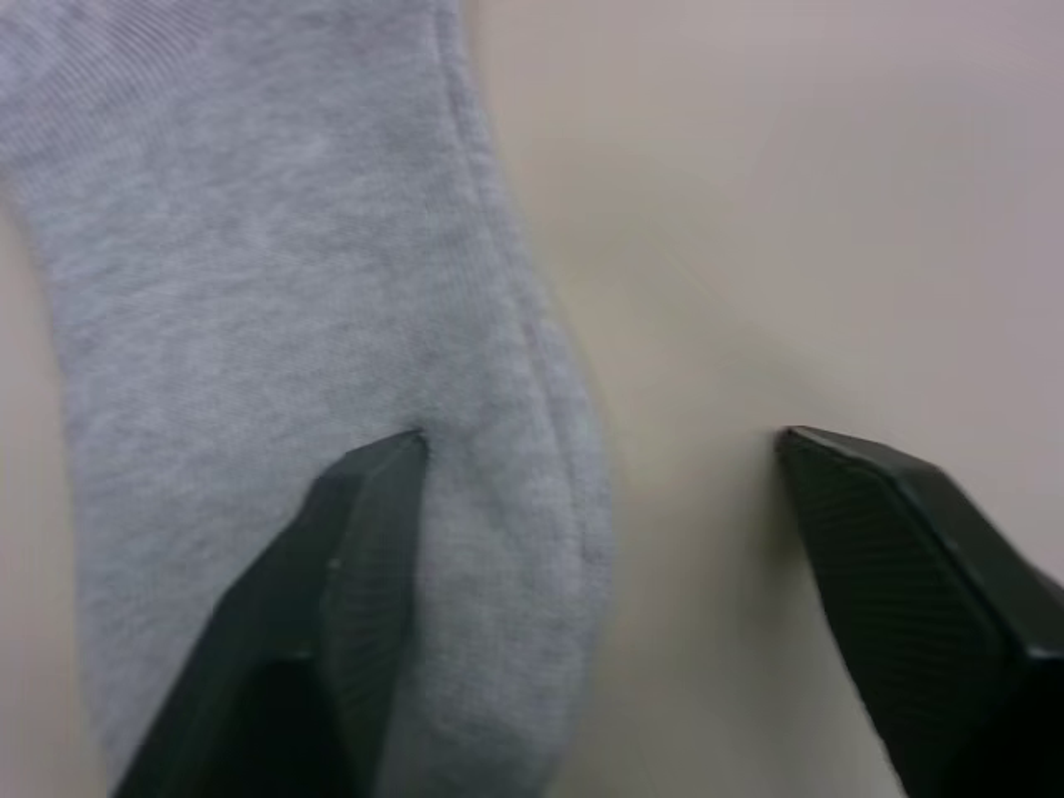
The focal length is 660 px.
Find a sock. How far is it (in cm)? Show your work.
Position in the image: (281, 334)
Edge pixels: (65, 433), (570, 348)
Size in pixels = √((570 − 65)² + (433 − 348)²) = 512 px
Real size ≈ 8.2 cm
Depth = focal length × real size / size in pixels = 660 × 8.2 / 512 = 10.6 cm
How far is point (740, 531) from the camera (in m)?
0.10
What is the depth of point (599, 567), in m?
0.09
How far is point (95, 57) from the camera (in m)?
0.11
